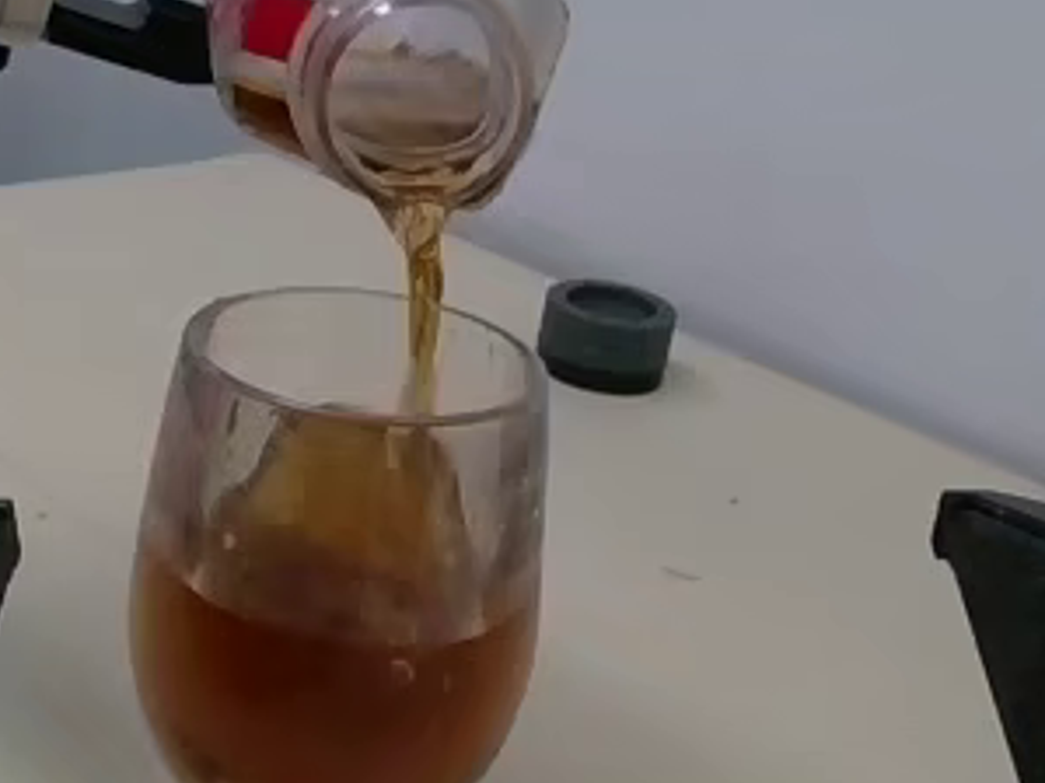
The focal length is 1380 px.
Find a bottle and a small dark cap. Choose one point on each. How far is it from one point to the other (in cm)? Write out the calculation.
Bottle: pixel (382, 26), depth ≈ 21.0 cm
Small dark cap: pixel (609, 326), depth ≈ 61.9 cm
Gap across the image ≈ 11.7 cm
Depth gap = 61.9 - 21.0 = 40.9 cm
Distance = √(gap across the image² + depth gap²) = √(11.7² + 40.9²) = 42.5 cm
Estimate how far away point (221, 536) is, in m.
0.20
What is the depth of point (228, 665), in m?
0.20
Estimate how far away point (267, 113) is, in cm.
23.3
